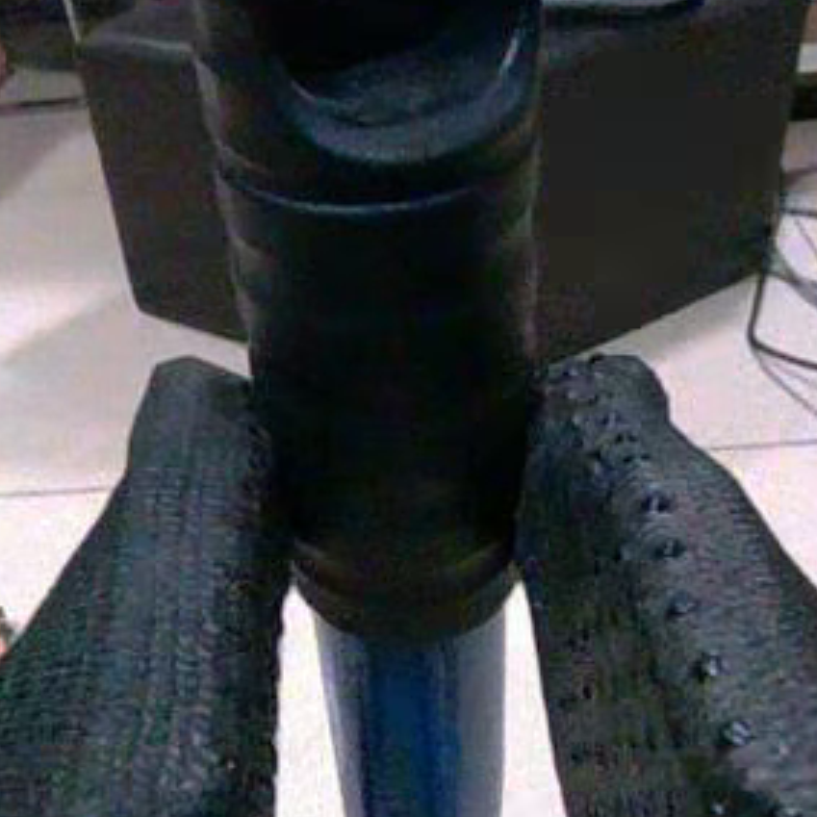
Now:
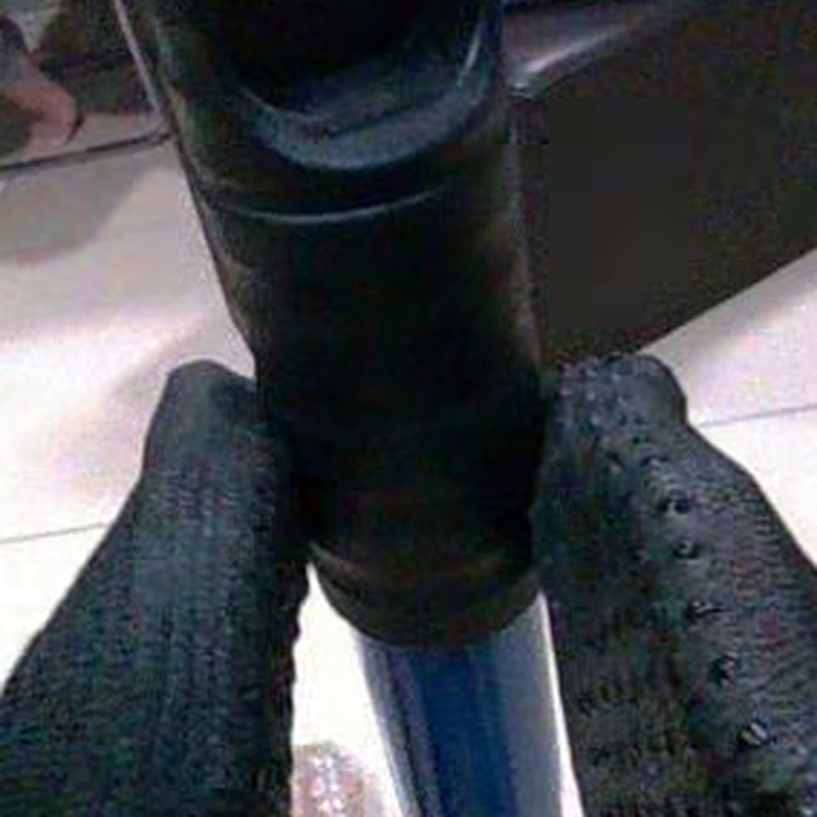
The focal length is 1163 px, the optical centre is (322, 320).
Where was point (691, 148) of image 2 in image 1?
[605, 181]
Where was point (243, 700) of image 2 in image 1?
on the gripper
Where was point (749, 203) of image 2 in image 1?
[656, 241]
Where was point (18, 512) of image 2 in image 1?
out of view
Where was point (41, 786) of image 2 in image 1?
on the gripper
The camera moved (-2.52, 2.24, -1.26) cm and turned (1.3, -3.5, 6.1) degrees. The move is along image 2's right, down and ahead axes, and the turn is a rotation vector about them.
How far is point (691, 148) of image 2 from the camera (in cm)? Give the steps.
In image 1: (605, 181)
Lens distortion: small
Without the rotation = (605, 181) rotated by (-1.3, 3.5, -6.1) degrees = (665, 172)
Parallax in x = 665 − 691 = -26 px
Pixels from centre = 665 − 322 = 343 px
Depth = (focal length × move right − pixels from centre × move ahead) ÷ parallax = (1163 × (-2.52) − 343 × (-1.26)) ÷ (-26) = (-2930.76 − (-432.18)) ÷ (-26) = -2498.58 ÷ (-26) = 96.1 cm
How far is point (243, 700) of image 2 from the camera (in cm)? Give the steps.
In image 1: it moves with the camera, so can't triangulate
Depth by eye ≈ 6.5 cm
